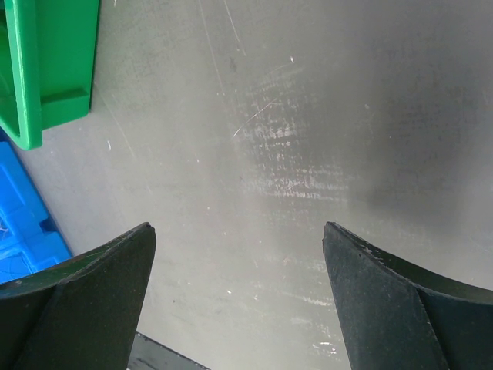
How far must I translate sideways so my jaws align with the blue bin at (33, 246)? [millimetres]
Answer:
313 mm left.
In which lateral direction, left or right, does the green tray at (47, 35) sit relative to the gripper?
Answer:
Left.
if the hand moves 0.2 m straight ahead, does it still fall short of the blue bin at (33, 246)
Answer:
No.
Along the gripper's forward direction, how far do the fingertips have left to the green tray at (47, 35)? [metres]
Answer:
~0.118 m.
